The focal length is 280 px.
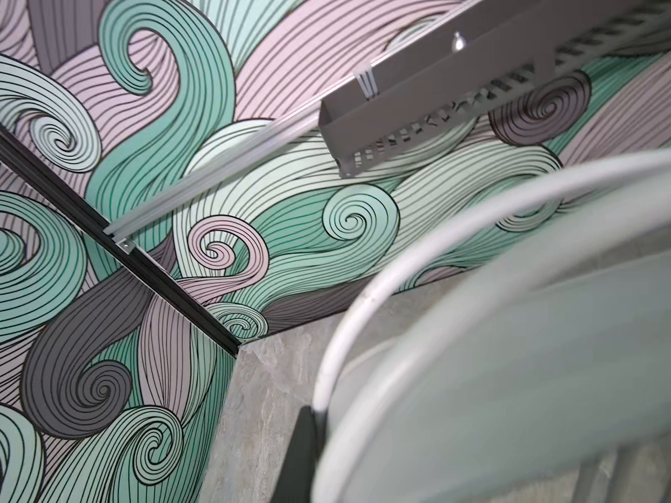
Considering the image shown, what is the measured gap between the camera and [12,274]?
40.1cm

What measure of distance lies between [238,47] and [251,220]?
0.867ft

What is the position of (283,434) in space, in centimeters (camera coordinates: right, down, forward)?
(-9.9, 31.8, 51.2)

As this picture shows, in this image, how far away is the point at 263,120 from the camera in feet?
1.438

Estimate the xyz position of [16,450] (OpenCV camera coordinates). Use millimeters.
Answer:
(-434, 252, 347)

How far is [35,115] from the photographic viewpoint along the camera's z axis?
42.3 cm

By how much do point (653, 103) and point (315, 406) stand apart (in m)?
0.618

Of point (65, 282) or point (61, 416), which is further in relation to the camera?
point (65, 282)

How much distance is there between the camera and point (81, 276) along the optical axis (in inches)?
19.30

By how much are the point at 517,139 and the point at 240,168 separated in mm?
436

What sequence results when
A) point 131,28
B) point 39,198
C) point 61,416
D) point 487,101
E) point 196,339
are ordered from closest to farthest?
point 487,101 → point 131,28 → point 61,416 → point 39,198 → point 196,339

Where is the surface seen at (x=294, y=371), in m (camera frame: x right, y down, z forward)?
(-0.090, 0.243, 0.600)

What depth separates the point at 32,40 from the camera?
1.211 feet

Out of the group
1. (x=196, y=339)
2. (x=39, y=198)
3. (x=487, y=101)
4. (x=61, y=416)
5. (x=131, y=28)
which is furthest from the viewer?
(x=196, y=339)

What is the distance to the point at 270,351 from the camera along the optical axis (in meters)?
0.672

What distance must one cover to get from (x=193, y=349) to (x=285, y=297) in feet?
0.827

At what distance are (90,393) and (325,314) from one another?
18.52 inches

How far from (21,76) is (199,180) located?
278mm

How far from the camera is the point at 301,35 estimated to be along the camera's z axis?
0.376m

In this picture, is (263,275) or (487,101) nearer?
(487,101)

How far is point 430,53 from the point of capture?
0.357 m

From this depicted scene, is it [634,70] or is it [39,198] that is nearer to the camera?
[634,70]

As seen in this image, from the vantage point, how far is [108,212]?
52.6cm
